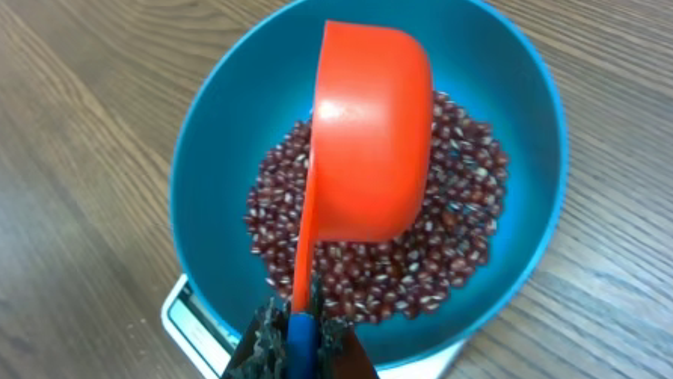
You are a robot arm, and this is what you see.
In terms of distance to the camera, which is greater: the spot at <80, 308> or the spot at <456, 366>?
the spot at <80, 308>
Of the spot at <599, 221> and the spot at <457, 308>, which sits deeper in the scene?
the spot at <599, 221>
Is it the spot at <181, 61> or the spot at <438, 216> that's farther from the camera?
the spot at <181, 61>
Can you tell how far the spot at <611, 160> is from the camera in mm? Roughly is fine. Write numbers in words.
two hundred sixty-three millimetres
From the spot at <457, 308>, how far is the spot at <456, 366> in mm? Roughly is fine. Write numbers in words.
sixty millimetres
